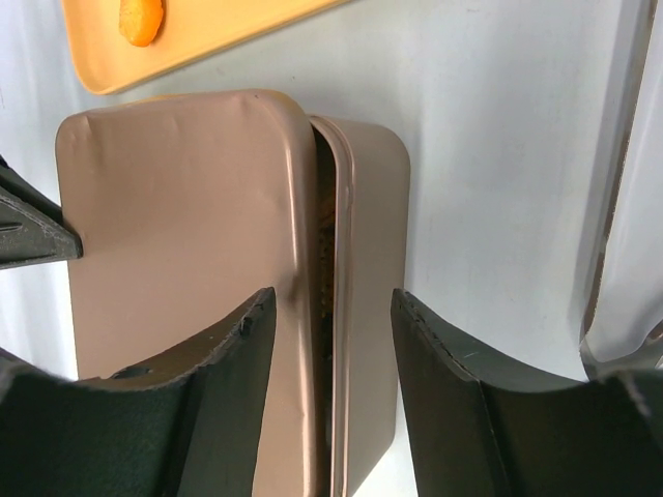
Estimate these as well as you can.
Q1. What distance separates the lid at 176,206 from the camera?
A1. The lid at 176,206 sits 18 cm from the camera.

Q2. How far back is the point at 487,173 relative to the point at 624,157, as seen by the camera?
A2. Relative to the camera, the point at 487,173 is deeper than the point at 624,157 by 3 cm.

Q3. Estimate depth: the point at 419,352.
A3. The point at 419,352 has a depth from the camera of 10 cm.

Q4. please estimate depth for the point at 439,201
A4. The point at 439,201 sits 18 cm from the camera.

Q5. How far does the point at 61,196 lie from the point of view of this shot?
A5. The depth of the point at 61,196 is 24 cm.

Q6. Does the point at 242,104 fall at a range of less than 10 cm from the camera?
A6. no

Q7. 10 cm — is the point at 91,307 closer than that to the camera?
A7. no

